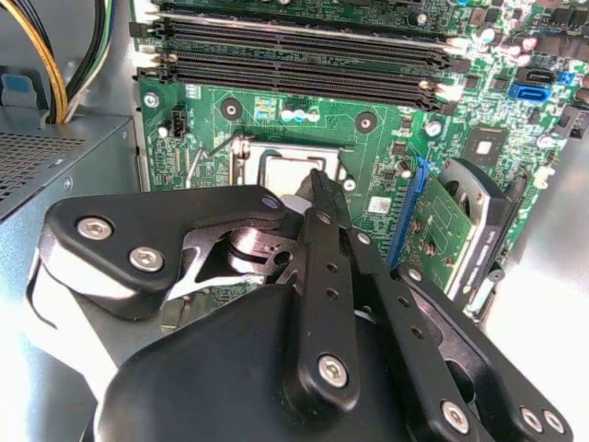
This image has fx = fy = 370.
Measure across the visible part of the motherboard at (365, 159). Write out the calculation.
Physical size: about 24.5 cm
Endpoints: (144, 159), (558, 159)
Size in pixels = 558 - 144 = 414 px
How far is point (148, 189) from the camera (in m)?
0.232
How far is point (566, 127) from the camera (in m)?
0.197
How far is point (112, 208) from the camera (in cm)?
8.1
